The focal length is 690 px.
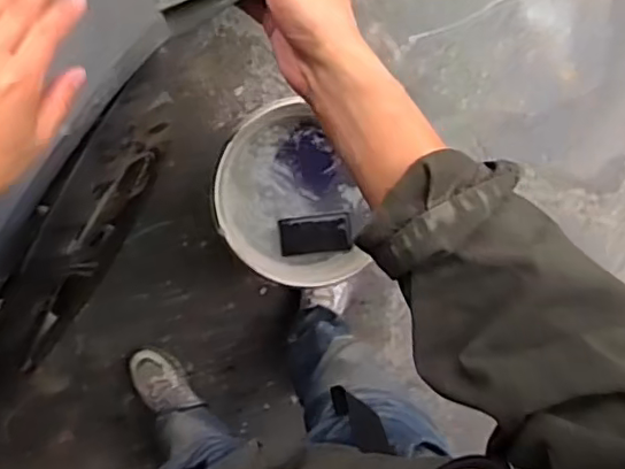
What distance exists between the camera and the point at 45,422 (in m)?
1.464

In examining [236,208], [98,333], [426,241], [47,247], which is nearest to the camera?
[426,241]

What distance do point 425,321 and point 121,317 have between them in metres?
1.131

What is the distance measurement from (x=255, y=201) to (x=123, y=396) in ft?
1.817

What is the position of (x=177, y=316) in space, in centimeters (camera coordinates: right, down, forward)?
(-28.7, 17.5, 147.2)

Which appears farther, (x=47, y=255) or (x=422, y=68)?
(x=422, y=68)

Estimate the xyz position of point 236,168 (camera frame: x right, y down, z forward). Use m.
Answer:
(-0.137, -0.119, 1.242)

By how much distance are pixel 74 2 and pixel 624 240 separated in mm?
1367

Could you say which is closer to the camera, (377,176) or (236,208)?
(377,176)

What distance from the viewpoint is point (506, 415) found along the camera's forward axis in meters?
0.375

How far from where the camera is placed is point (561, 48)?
1479 millimetres

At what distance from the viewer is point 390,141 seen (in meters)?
0.419

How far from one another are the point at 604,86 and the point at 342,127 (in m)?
1.238

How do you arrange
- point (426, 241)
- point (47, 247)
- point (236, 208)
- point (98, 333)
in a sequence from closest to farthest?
point (426, 241) → point (47, 247) → point (236, 208) → point (98, 333)

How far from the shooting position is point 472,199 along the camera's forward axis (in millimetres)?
413

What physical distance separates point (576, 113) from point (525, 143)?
12.4 centimetres

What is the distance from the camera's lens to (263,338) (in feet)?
4.905

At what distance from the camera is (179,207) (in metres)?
1.462

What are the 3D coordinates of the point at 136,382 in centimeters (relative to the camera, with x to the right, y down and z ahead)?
(-36.1, 30.2, 141.6)

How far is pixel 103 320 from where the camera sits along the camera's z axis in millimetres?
1458

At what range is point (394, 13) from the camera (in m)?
1.469

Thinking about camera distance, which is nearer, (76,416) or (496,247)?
(496,247)

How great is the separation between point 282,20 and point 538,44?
3.958 feet
